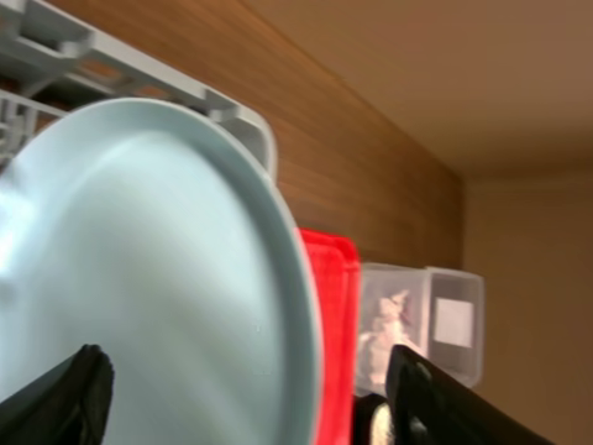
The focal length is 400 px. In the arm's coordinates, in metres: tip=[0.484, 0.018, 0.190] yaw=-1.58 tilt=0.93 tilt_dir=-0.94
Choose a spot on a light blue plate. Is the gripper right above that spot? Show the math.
Light blue plate: pixel (138, 272)
Going straight down, the gripper lands at: (34, 302)
Error right in the image: about 0.016 m
Error up in the image: about 0.017 m
Image right, in the arm's axes = (cos(yaw), sin(yaw)) = (cos(-1.58), sin(-1.58)) = (-0.009, -1.000)
Image up, in the arm's axes = (-sin(yaw), cos(yaw)) = (1.000, -0.009)
Move = error right * image right + error up * image up = 0.016 * (-0.009, -1.000) + 0.017 * (1.000, -0.009) = (0.017, -0.016) m
Target = tip + move = (0.484, 0.018) + (0.017, -0.016) = (0.501, 0.002) m
Distance to move = sqrt(0.017^2 + (-0.016)^2) = 0.023 m
Lined up (within 0.02 m)? 0.023 >= 0.02, so no
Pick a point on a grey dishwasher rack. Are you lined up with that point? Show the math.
Grey dishwasher rack: pixel (40, 62)
Going straight down, the gripper lands at: (34, 302)
Error right in the image: about -0.002 m
Error up in the image: about 0.116 m
Image right, in the arm's axes = (cos(yaw), sin(yaw)) = (cos(-1.58), sin(-1.58)) = (-0.009, -1.000)
Image up, in the arm's axes = (-sin(yaw), cos(yaw)) = (1.000, -0.009)
Move = error right * image right + error up * image up = -0.002 * (-0.009, -1.000) + 0.116 * (1.000, -0.009) = (0.116, 0.001) m
Target = tip + move = (0.484, 0.018) + (0.116, 0.001) = (0.600, 0.019) m
Distance to move = sqrt(0.116^2 + 0.001^2) = 0.116 m
Lined up (within 0.02 m)? 0.116 >= 0.02, so no
